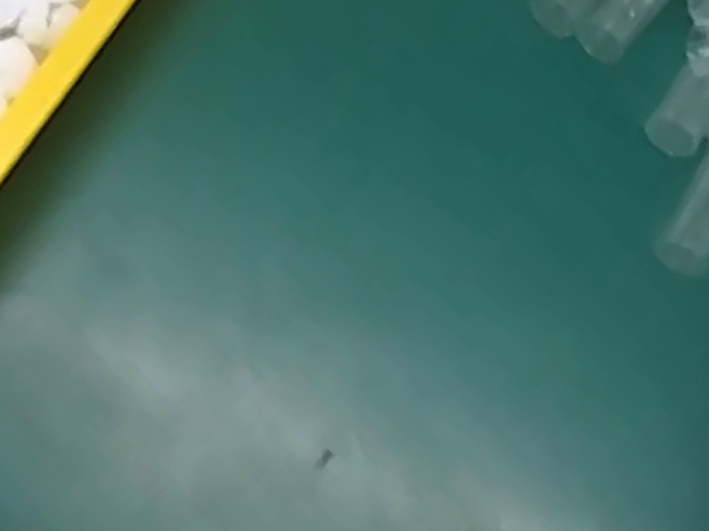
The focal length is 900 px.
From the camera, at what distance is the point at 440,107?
14.60 inches

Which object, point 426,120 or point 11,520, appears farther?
point 426,120

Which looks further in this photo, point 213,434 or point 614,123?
point 614,123

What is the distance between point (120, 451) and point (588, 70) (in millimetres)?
237

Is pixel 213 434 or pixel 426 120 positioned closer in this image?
pixel 213 434

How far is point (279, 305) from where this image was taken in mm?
343

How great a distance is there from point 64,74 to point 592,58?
211 mm

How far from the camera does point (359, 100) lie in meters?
0.372

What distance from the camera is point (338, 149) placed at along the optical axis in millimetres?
366

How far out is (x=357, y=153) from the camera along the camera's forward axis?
0.365 meters

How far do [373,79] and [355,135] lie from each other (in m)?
0.027

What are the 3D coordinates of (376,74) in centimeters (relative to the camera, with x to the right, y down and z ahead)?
(0.9, -8.1, 37.7)

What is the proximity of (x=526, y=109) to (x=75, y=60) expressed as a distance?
180 mm

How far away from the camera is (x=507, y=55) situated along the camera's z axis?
1.235ft

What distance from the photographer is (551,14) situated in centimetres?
37.6

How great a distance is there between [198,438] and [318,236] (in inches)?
3.50

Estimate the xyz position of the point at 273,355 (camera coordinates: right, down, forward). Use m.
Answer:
(-0.030, 0.033, 0.334)

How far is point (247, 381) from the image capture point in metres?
0.331

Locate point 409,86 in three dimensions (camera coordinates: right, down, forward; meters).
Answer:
(0.023, -0.075, 0.375)

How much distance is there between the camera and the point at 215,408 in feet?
1.079
